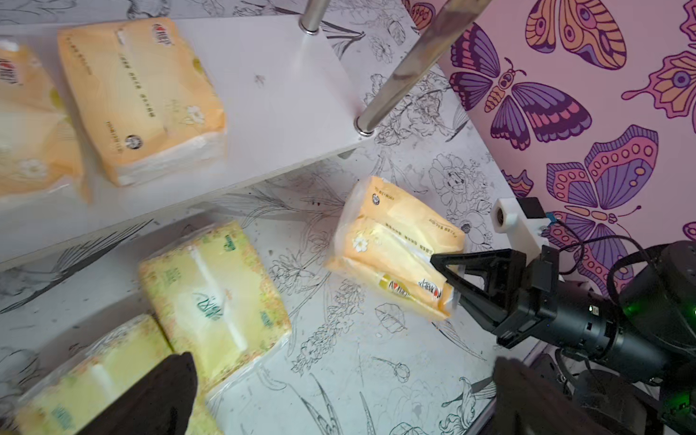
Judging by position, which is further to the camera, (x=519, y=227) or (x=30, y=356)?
(x=519, y=227)

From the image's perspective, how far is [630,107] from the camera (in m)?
0.472

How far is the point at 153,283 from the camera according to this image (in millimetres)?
276

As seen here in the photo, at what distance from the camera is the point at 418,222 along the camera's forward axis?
0.321 metres

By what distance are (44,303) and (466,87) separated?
2.359ft

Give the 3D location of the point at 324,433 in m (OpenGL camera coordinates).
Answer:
(-0.024, -0.204, -0.339)

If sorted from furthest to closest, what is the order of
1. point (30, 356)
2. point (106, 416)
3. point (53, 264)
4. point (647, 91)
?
point (647, 91), point (53, 264), point (30, 356), point (106, 416)

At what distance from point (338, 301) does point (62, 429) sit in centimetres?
24.9

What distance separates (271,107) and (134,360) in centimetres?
25.4

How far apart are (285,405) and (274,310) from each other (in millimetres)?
91

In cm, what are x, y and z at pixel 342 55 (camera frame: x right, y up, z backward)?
(-1.0, 26.1, -52.7)

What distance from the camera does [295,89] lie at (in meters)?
0.373

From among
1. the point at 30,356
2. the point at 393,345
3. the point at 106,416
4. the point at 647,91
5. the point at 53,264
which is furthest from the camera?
the point at 647,91

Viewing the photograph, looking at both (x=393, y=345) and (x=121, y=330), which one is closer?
(x=121, y=330)

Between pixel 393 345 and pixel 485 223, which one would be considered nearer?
pixel 393 345

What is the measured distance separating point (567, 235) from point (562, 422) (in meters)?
0.653

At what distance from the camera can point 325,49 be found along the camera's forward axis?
42.1cm

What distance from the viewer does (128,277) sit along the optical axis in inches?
12.12

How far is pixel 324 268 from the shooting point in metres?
0.394

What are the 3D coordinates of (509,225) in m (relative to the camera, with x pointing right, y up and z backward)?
(0.175, -0.007, -0.349)

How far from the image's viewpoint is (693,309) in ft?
0.742

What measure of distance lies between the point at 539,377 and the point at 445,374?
0.376 m

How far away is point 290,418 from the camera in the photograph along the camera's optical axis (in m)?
0.330
